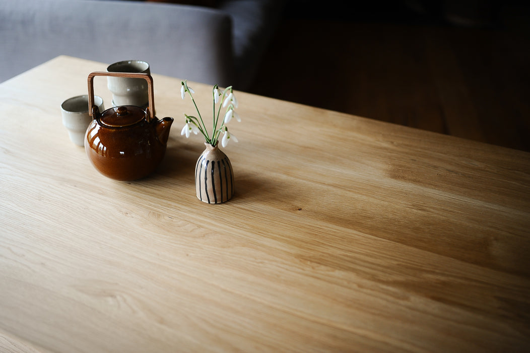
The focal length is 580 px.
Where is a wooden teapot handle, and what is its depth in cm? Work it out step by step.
Position in the image: (125, 75)
Opposite edges: (88, 83), (153, 93)
Size in pixels = sqrt((153 - 88)^2 + (93 - 83)^2) = 66 px
Actual size ≈ 10.8 cm
Distance = focal length * actual size / size in pixels = 580 * 10.8 / 66 = 94.9 cm
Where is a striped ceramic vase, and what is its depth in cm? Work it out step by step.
Position in the image: (213, 176)
Opposite edges: (210, 144), (216, 202)
Size in pixels = sqrt((216 - 210)^2 + (202 - 144)^2) = 58 px
Actual size ≈ 9.3 cm
Distance = focal length * actual size / size in pixels = 580 * 9.3 / 58 = 93.0 cm
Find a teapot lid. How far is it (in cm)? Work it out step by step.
Position in the image: (122, 116)
Opposite edges: (100, 119), (145, 113)
Size in pixels = sqrt((145 - 100)^2 + (119 - 113)^2) = 45 px
Actual size ≈ 7.5 cm
Distance = focal length * actual size / size in pixels = 580 * 7.5 / 45 = 96.7 cm
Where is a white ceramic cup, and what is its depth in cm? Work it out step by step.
Position in the image: (78, 116)
Opposite edges: (71, 141), (84, 96)
Size in pixels = sqrt((84 - 71)^2 + (141 - 96)^2) = 47 px
Actual size ≈ 8.5 cm
Distance = focal length * actual size / size in pixels = 580 * 8.5 / 47 = 104.9 cm
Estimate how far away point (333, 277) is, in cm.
83.1
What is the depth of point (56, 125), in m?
1.138
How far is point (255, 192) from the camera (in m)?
0.977
